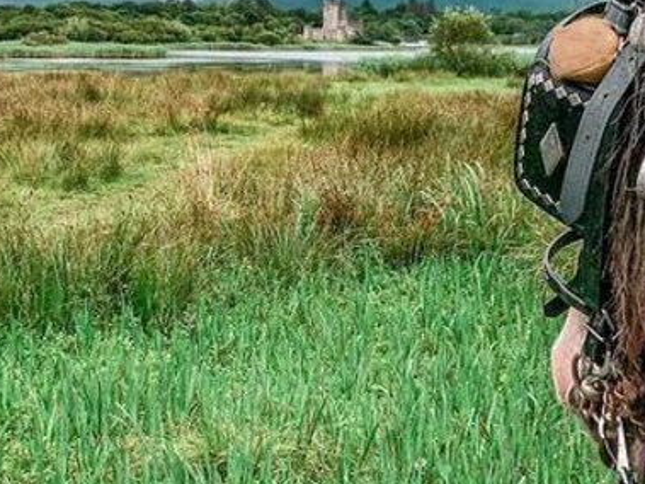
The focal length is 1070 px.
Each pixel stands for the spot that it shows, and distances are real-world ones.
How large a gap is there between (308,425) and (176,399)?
42 centimetres

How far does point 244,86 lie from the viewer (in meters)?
16.2

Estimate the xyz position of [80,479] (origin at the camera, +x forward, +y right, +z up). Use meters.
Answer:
(2.59, -0.58, -0.57)

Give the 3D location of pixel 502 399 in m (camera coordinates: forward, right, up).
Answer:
(3.08, 0.52, -0.45)

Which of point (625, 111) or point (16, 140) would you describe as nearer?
point (625, 111)

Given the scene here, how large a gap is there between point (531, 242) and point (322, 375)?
7.57ft

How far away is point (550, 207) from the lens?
1.18m

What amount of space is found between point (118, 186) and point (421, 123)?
2.72 metres

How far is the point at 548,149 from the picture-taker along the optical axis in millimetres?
1137

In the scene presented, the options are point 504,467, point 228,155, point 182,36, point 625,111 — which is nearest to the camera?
point 625,111

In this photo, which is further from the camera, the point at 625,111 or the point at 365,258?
the point at 365,258

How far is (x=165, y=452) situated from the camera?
8.25 ft

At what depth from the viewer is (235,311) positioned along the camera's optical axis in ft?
14.2

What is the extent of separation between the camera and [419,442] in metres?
2.72

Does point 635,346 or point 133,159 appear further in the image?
point 133,159

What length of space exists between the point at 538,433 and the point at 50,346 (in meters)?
1.91

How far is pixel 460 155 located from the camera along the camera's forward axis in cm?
774

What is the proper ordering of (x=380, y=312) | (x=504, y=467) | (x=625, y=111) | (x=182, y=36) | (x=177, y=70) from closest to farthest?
(x=625, y=111) < (x=504, y=467) < (x=380, y=312) < (x=177, y=70) < (x=182, y=36)

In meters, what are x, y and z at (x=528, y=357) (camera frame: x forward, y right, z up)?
(3.44, 0.66, -0.37)

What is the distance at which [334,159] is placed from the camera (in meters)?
7.41

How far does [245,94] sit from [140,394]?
11.8m

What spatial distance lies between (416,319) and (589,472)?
146 centimetres

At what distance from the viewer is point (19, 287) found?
4.36 meters
